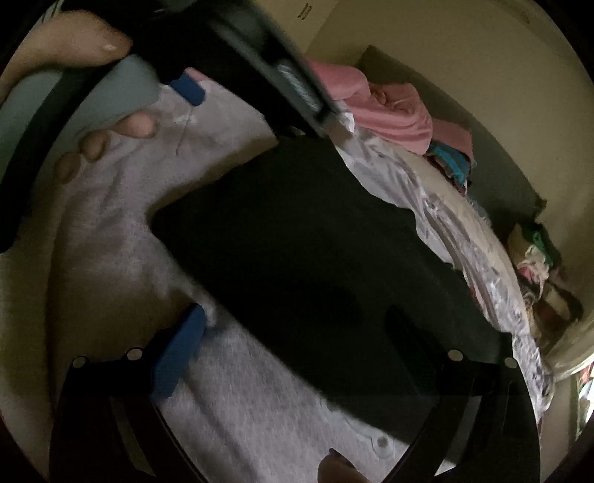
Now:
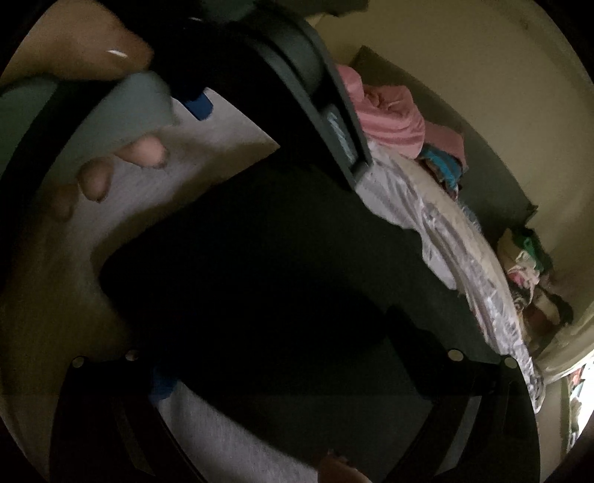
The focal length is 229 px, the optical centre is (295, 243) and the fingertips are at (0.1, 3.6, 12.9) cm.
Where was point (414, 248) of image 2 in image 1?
[410, 227]
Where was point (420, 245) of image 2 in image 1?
[414, 223]
